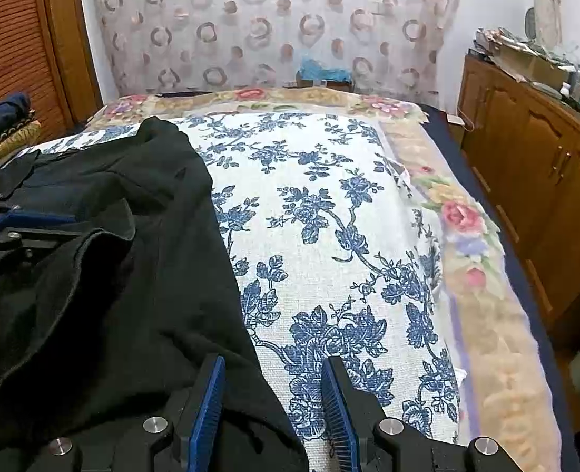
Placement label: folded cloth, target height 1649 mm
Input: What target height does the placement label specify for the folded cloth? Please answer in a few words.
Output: 1649 mm
Input: depth from camera for the spot at (493, 283)
Measure in cm. No need to be exact. Answer in JSON.
Output: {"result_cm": 52}
Input: The point at (128, 318): less than 7 cm from camera? Answer in JSON.
Output: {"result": false}
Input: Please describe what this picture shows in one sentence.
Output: A gripper is positioned above a white cloth with a blue floral pattern, with dark fabric lying on the left, a pastel floral covering beneath, a curtain behind and a wooden cabinet on the right.
Input: Along the viewing direction, how far away is the spot at (421, 191), in cm? No need to be exact. Answer in JSON.
Output: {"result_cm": 73}
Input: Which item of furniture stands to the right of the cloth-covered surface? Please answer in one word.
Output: Cabinet
